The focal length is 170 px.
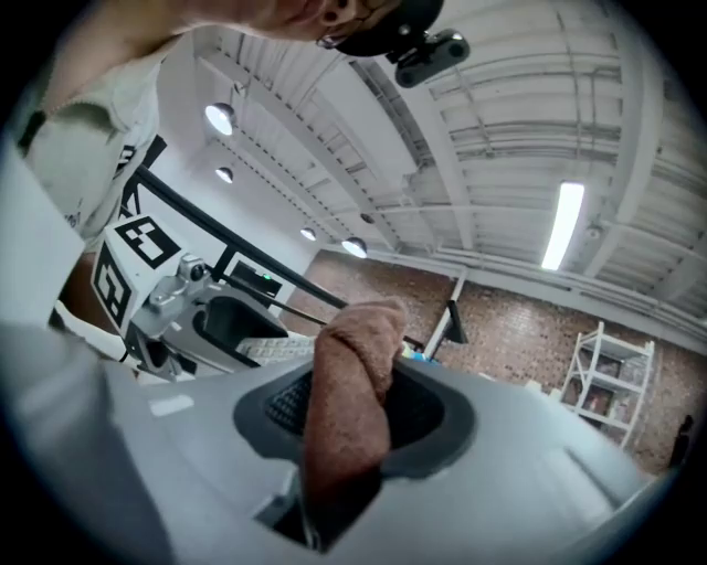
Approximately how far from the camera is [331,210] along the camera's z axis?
4.731 meters

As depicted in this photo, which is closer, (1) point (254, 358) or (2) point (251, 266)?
(1) point (254, 358)

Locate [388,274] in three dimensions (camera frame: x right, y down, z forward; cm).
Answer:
(82.0, -3.3, 409.2)

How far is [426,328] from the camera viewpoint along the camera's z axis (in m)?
2.838

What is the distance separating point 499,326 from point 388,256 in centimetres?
296.6

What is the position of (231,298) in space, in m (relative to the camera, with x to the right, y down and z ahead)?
(-0.145, 0.027, 0.169)

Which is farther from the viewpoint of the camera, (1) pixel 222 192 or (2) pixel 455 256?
(1) pixel 222 192

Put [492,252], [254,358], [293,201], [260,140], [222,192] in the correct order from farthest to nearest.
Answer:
[293,201] → [222,192] → [260,140] → [492,252] → [254,358]

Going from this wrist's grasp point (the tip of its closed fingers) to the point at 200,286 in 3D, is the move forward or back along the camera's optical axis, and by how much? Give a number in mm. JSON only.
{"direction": "forward", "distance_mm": 32}

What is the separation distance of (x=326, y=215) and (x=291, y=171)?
63.39 inches

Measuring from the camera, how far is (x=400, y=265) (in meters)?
4.005

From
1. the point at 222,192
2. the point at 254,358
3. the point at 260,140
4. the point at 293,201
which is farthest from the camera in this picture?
the point at 293,201

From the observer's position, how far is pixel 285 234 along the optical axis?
5.817m

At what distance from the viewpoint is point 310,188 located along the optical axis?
161.81 inches

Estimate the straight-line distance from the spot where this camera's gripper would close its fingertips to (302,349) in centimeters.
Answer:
7.9

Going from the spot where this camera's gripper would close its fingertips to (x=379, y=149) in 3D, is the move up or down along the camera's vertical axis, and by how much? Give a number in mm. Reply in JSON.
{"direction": "up", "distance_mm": 1617}

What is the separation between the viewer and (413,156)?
1.698m

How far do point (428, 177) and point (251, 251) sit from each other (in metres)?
2.399

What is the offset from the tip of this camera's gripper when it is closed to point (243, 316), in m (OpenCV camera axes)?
(-0.130, -0.003, 0.073)

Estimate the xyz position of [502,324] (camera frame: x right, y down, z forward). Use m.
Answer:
(2.289, 0.774, 2.053)

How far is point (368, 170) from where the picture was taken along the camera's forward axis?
2.584m

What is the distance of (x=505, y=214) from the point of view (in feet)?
5.819

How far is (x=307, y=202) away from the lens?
4460 millimetres

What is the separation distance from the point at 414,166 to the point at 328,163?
1614 millimetres

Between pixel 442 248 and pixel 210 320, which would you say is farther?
pixel 442 248

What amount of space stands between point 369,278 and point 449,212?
2.561 meters

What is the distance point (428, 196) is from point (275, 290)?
619.9 centimetres
